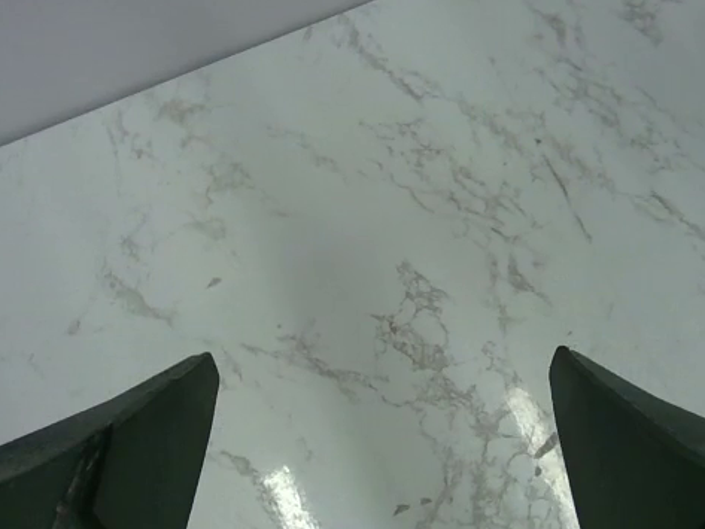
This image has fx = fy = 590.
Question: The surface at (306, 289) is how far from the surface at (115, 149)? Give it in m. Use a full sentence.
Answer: The vector from the surface at (115, 149) to the surface at (306, 289) has a length of 0.192 m.

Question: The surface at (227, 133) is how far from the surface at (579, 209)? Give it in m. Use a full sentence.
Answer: The vector from the surface at (579, 209) to the surface at (227, 133) has a length of 0.301 m.

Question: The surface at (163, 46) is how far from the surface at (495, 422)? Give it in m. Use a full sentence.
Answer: The vector from the surface at (495, 422) to the surface at (163, 46) has a length of 0.390 m.

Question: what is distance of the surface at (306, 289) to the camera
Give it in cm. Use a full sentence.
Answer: Seen from the camera, the surface at (306, 289) lies at a depth of 46.9 cm.

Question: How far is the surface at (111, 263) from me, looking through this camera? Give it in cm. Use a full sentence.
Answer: Seen from the camera, the surface at (111, 263) lies at a depth of 46.8 cm.

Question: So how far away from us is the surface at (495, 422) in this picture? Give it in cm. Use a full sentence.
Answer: Relative to the camera, the surface at (495, 422) sits at a depth of 45.3 cm.

